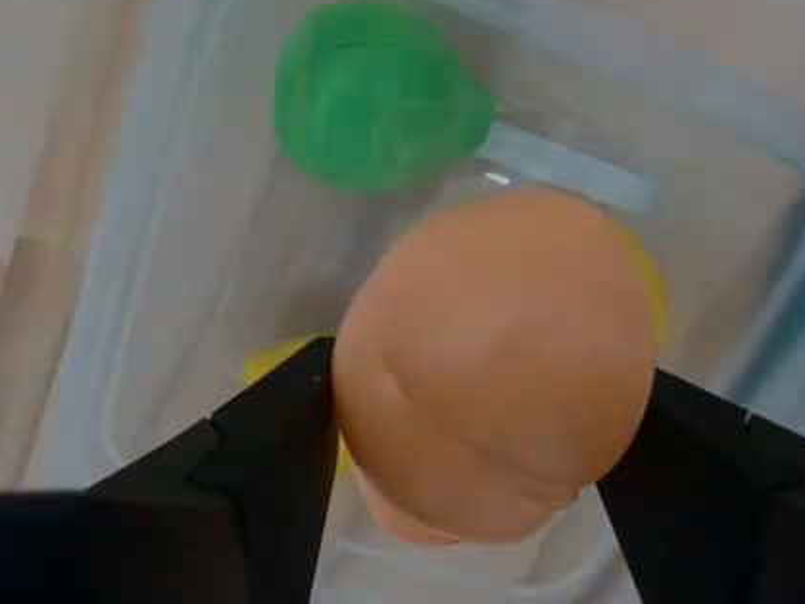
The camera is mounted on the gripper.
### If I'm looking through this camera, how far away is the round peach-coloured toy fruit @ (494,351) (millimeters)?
79 mm

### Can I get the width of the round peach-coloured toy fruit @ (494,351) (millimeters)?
44 mm

